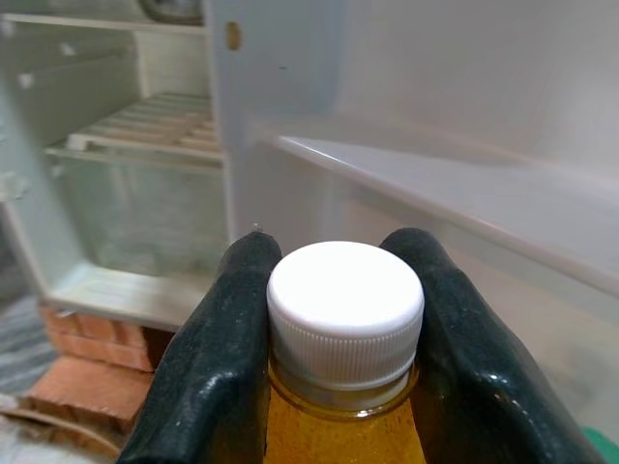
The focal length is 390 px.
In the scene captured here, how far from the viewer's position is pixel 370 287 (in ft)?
0.219

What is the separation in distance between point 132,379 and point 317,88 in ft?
2.171

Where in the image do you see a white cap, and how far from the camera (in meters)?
(345, 307), 0.063 meters

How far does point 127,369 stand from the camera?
72.2 centimetres

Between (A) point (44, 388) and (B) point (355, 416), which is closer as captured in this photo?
(B) point (355, 416)

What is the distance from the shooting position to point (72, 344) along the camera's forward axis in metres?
0.726

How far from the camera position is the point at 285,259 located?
0.247 ft

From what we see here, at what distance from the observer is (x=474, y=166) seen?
0.674 feet

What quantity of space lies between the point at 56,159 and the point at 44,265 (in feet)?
0.558

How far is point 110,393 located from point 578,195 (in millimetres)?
756

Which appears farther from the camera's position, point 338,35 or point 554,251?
point 338,35

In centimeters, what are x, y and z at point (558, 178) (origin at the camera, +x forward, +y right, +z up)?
(19.1, 12.1, 2.4)

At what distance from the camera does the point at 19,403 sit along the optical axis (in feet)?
2.245

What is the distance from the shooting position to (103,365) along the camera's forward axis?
2.385 feet

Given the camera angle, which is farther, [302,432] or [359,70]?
[359,70]

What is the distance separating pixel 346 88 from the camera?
259 mm

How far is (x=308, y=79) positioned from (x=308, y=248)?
207 millimetres

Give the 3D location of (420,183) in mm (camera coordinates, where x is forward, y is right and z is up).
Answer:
(192, 54, 21)
